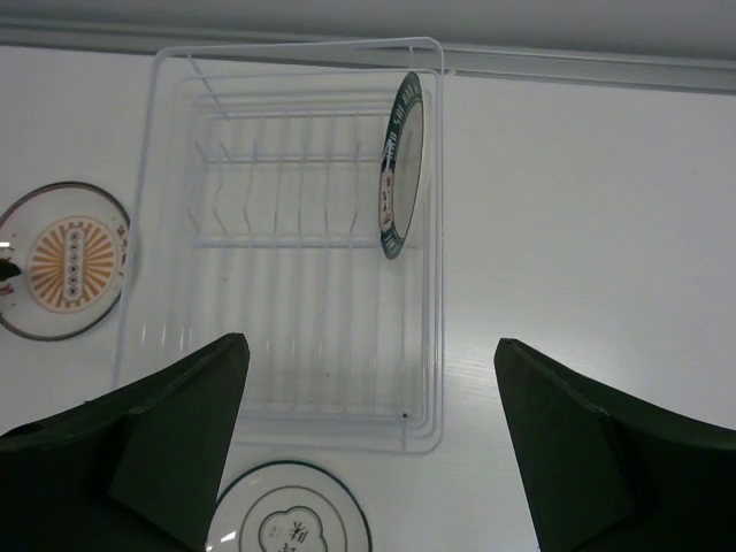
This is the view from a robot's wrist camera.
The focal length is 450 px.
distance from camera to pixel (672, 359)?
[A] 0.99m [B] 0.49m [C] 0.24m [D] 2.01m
[B] 0.49m
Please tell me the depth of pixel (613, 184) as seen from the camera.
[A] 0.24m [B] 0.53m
[B] 0.53m
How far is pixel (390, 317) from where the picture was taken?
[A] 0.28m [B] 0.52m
[B] 0.52m
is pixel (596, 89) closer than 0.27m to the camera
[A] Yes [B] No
[B] No
